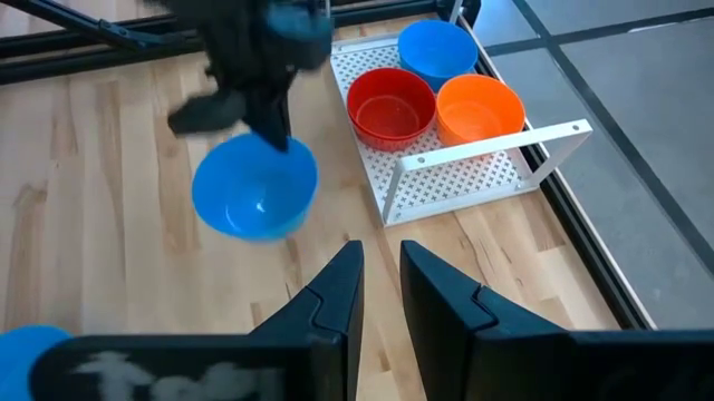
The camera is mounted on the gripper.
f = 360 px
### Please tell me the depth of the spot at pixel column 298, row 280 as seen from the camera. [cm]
42.5 centimeters

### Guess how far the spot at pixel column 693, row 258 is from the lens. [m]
1.379 meters

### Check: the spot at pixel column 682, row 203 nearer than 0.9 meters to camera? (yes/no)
no

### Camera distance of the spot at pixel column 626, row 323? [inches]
16.2 inches

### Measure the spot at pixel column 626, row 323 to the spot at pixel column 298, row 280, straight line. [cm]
38.0 centimeters

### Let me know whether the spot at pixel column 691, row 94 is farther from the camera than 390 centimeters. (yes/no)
no

